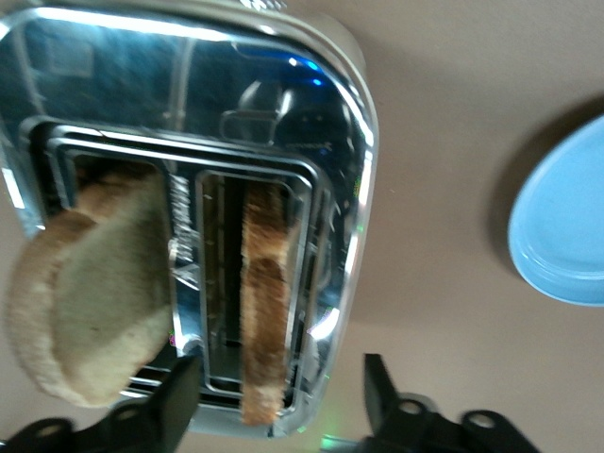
Relative to the gripper's fingertips, the blue plate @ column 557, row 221 is positioned 0.237 m right, 0.056 m up and 0.168 m forward.
To line up on the toaster, the camera view shows the gripper should go up.
To face the slice @ column 89, row 318 head-on, the hand should translate 0.078 m left and 0.028 m up.
In the left-right direction, the toaster is displaced from the claw by 0.016 m left.
The slice @ column 89, row 318 has a depth from the camera of 0.148 m.
